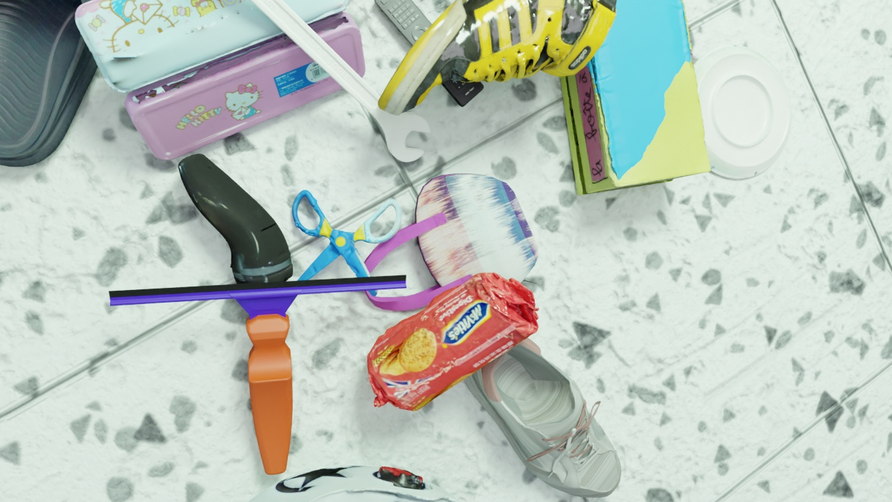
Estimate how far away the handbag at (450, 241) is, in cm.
63.3
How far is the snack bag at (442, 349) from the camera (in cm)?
59.9
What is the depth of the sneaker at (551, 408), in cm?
64.6
